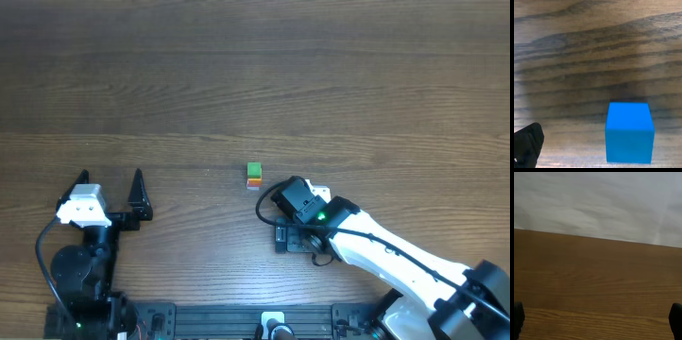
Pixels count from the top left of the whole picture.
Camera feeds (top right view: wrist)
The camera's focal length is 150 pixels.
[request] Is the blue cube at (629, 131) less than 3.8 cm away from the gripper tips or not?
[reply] Yes
